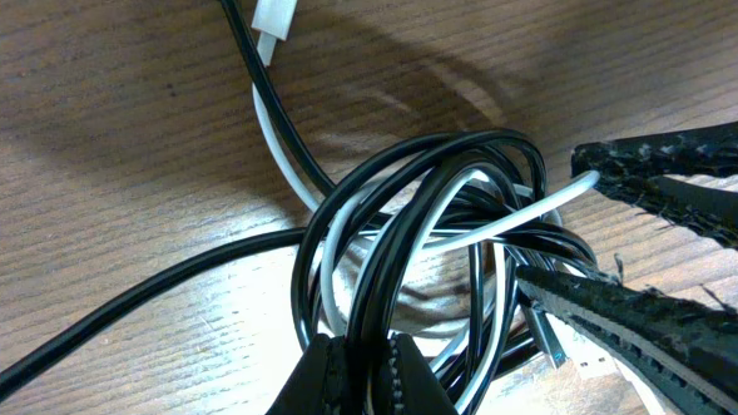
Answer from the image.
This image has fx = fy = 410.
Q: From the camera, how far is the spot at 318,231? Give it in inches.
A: 4.1 in
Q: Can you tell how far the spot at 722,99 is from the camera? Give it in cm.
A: 15.4 cm
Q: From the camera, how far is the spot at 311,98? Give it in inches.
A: 4.9 in
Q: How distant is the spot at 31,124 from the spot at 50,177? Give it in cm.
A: 1.5 cm
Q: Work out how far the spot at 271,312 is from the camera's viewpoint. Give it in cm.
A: 14.1 cm
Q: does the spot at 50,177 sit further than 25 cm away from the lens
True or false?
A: false
